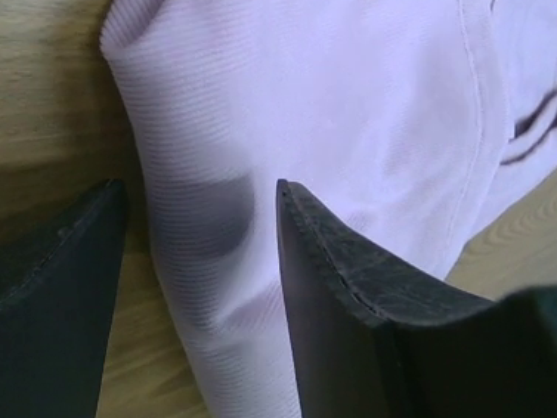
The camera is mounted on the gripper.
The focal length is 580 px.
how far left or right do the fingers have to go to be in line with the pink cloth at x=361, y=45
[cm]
right: 5.3 cm
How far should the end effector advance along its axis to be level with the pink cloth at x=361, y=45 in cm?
6.5 cm
